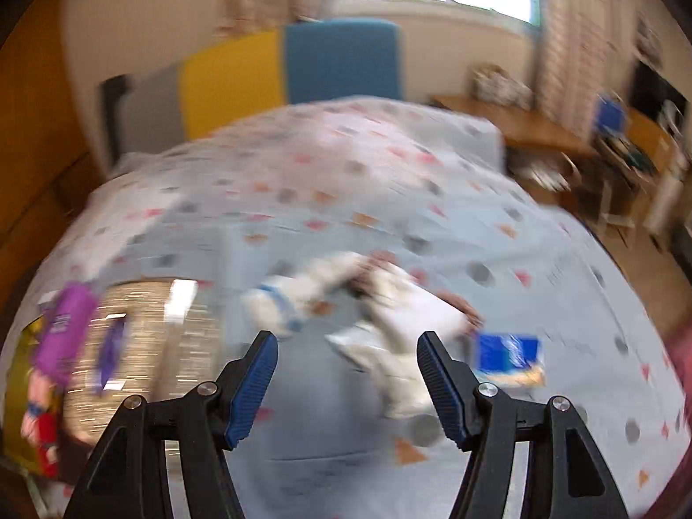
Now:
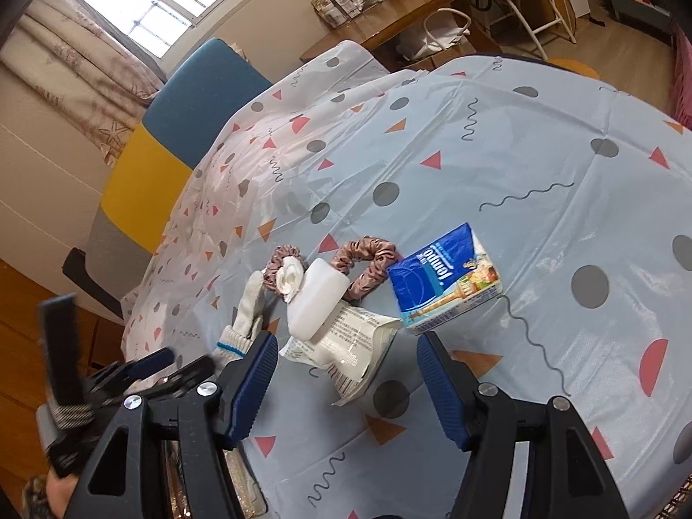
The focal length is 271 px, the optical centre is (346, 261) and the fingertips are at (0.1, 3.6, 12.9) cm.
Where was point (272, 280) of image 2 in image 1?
[362, 272]
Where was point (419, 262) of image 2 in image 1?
[504, 343]
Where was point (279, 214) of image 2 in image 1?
[380, 218]
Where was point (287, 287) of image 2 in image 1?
[393, 292]
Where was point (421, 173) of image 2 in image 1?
[511, 279]
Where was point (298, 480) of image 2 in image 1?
[284, 466]
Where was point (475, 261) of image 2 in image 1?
[536, 365]
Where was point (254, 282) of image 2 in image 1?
[349, 262]
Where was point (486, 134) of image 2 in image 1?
[563, 287]
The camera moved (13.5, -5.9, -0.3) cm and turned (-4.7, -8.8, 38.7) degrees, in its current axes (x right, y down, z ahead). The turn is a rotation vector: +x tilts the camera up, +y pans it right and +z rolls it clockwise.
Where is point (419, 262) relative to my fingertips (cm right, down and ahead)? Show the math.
Match in image 1: (504, 343)
Lens distortion: too large to triangulate
Depth ≈ 19.3 cm
Right of the camera = (x - centre x) · depth / focal length = (419 - 346) · 19.3 / 271 = 5.2 cm
Down from the camera = (y - centre y) · depth / focal length = (262 - 261) · 19.3 / 271 = 0.1 cm
Offset = (right, down, depth) - fingertips = (5.2, 0.1, 19.3) - (0.1, 3.6, 12.9) = (5.1, -3.5, 6.4) cm
Between the fingers? no
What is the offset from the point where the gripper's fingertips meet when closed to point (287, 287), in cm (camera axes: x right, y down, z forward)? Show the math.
Match in image 1: (393, 292)
Lens distortion: small
Corrected for the turn = (393, 292) rotated by (4.7, 8.8, -38.7) degrees = (436, 221)
Parallax in x = 436 - 287 = 149 px
Pixels from centre = 436 - 346 = 90 px
Depth = (focal length · move right - pixels from centre · move ahead) / parallax = (271 · 13.5 - 90 · (-0.3)) / 149 = (3658.5 - (-27)) / 149 = 3685.5 / 149 = 24.7 cm
Right of the camera ≈ -5.6 cm
Down from the camera ≈ 2.4 cm
Offset = (right, down, depth) - fingertips = (-5.6, 2.4, 24.7) - (0.1, 3.6, 12.9) = (-5.7, -1.2, 11.8) cm
Between the fingers? no
